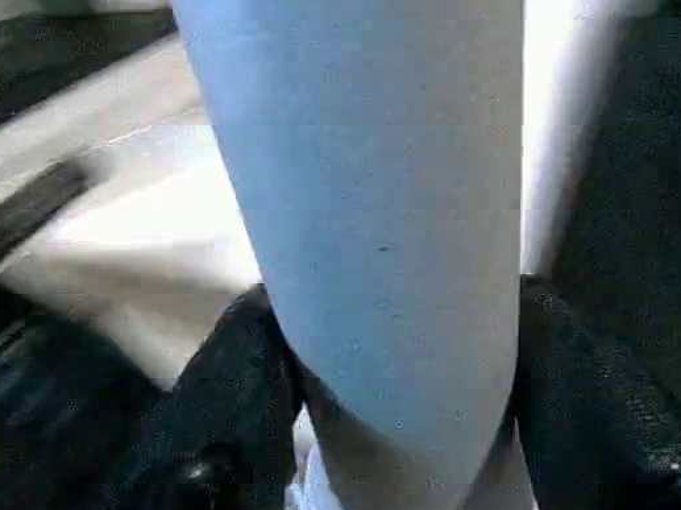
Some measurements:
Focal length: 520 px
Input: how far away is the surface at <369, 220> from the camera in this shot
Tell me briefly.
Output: The camera is separated from the surface at <369, 220> by 6.2 cm.
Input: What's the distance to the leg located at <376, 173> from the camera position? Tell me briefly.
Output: The leg located at <376, 173> has a depth from the camera of 5.9 cm.
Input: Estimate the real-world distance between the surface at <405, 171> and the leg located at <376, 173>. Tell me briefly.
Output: Straight-line distance, the surface at <405, 171> to the leg located at <376, 173>: 0.3 cm.
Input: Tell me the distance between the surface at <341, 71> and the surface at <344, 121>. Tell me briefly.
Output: A string stretched from the surface at <341, 71> to the surface at <344, 121> would measure 0.5 cm.
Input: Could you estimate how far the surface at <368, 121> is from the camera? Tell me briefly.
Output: From the viewpoint of this photo, the surface at <368, 121> is 5.6 cm away.
